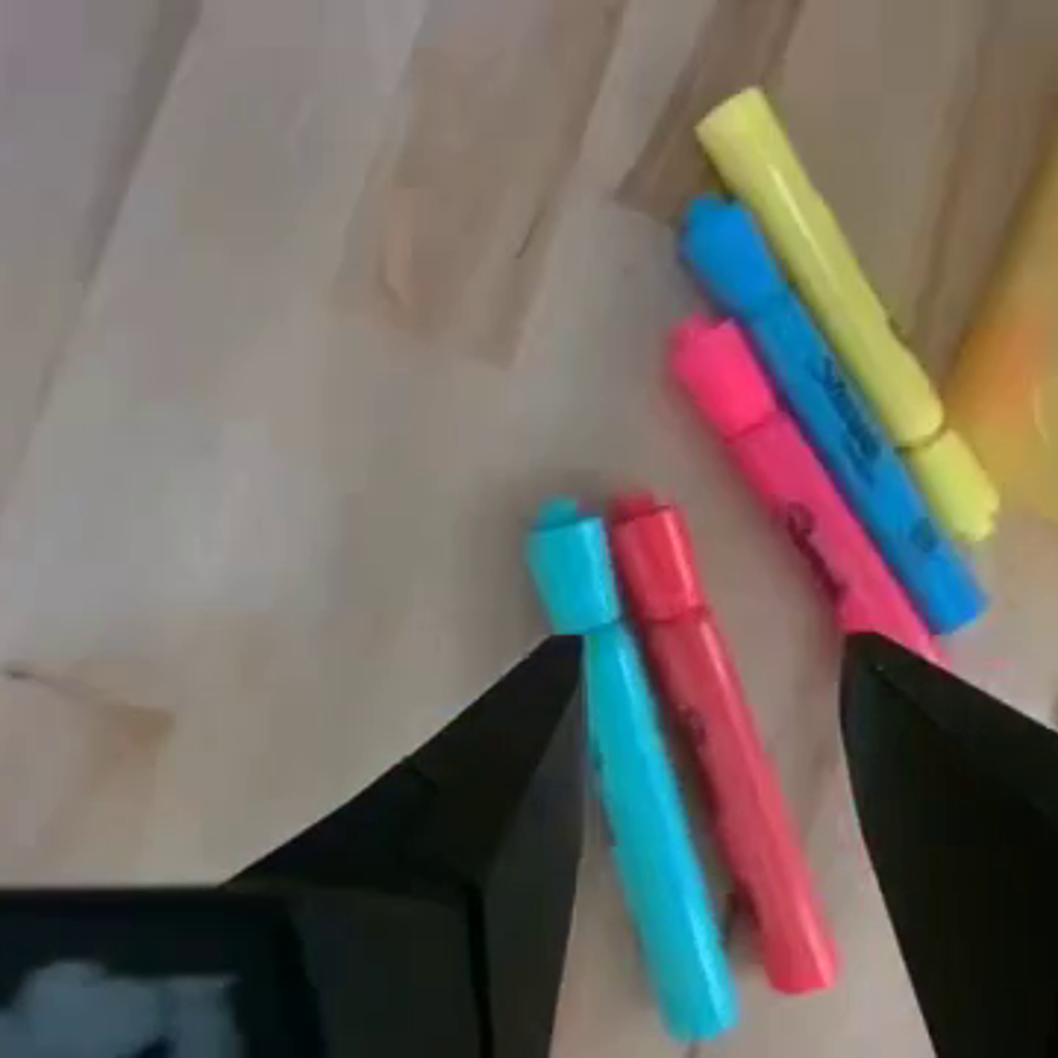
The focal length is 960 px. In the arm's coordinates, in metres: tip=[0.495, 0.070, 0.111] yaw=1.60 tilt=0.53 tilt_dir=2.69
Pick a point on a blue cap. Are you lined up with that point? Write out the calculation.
Blue cap: pixel (571, 562)
Where the gripper would land: (555, 657)
Offset right in the picture ≈ 0.001 m
Offset up in the picture ≈ 0.022 m
Picture right, in the arm's axes = (cos(yaw), sin(yaw)) = (cos(1.60), sin(1.60)) = (-0.029, 1.000)
Picture up, in the arm's axes = (-sin(yaw), cos(yaw)) = (-1.000, -0.029)
Move = offset right × picture right + offset up × picture up = 0.001 × (-0.029, 1.000) + 0.022 × (-1.000, -0.029) = (-0.022, 0.000) m
Goal = tip + move = (0.495, 0.070) + (-0.022, 0.000) = (0.473, 0.070) m
Length of the move = √((-0.022)² + 0.000²) = 0.022 m
Lined up (within 0.02 m)? 0.022 ≥ 0.02, so no
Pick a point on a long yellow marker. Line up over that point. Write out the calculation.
Long yellow marker: pixel (742, 133)
Where the gripper would land: (555, 657)
Offset right in the picture ≈ 0.040 m
Offset up in the picture ≈ 0.123 m
Picture right, in the arm's axes = (cos(yaw), sin(yaw)) = (cos(1.60), sin(1.60)) = (-0.029, 1.000)
Picture up, in the arm's axes = (-sin(yaw), cos(yaw)) = (-1.000, -0.029)
Move = offset right × picture right + offset up × picture up = 0.040 × (-0.029, 1.000) + 0.123 × (-1.000, -0.029) = (-0.124, 0.036) m
Goal = tip + move = (0.495, 0.070) + (-0.124, 0.036) = (0.371, 0.106) m
Length of the move = √((-0.124)² + 0.036²) = 0.129 m
Already lined up (within 0.02 m)? 0.129 ≥ 0.02, so no
